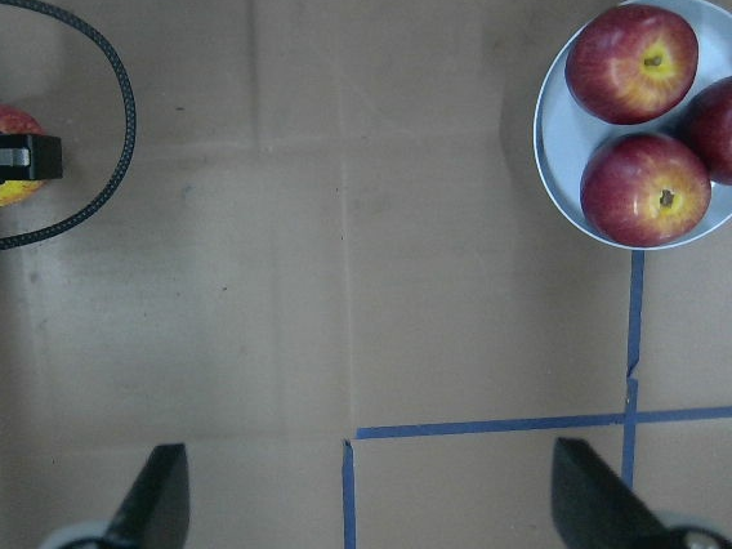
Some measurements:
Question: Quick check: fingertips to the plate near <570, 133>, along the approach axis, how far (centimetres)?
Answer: 30.0

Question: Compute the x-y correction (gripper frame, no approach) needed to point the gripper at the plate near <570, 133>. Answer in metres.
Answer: right by 0.174 and up by 0.111

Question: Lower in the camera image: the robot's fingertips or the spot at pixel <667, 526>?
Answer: the spot at pixel <667, 526>

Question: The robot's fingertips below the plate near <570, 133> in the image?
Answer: yes

